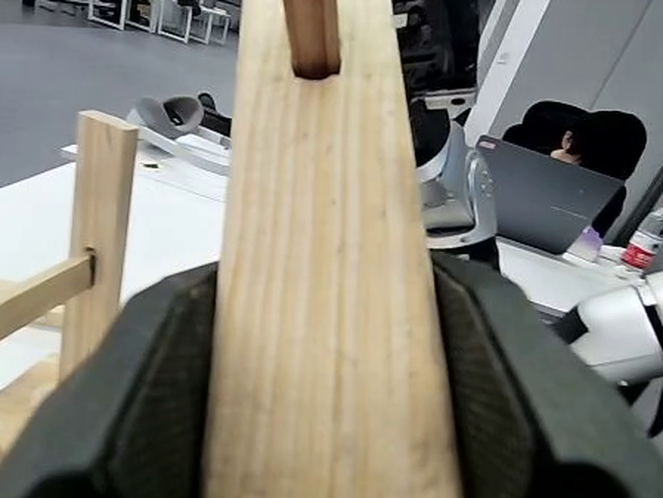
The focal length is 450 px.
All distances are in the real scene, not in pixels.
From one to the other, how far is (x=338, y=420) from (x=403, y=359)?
15 millimetres

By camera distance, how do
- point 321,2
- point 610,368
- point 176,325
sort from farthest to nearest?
point 610,368
point 321,2
point 176,325

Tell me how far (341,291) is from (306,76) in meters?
0.049

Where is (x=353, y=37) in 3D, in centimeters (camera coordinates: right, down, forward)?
(0.5, -5.0, 10.6)

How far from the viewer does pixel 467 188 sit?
28.6cm

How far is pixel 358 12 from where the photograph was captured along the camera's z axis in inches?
4.35

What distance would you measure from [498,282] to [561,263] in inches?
41.98

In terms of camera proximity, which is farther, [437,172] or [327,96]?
[437,172]

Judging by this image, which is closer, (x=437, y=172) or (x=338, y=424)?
(x=338, y=424)

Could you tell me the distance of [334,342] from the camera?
0.077 m

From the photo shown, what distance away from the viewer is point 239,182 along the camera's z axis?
0.295ft

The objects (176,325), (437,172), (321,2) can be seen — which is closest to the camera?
(176,325)

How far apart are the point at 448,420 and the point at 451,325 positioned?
15mm

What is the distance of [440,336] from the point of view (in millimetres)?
79

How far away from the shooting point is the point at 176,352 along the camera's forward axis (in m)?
0.064

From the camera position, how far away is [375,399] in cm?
7.3

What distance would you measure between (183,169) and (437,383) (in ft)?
2.793

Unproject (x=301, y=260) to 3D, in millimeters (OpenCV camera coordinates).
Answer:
(-5, 2, 83)

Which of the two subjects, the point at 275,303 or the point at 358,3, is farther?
the point at 358,3

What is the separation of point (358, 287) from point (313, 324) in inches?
0.41

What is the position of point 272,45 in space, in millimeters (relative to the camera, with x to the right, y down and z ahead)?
(-14, -47, 103)

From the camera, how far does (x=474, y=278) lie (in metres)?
0.075

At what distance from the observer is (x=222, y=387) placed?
2.90 inches
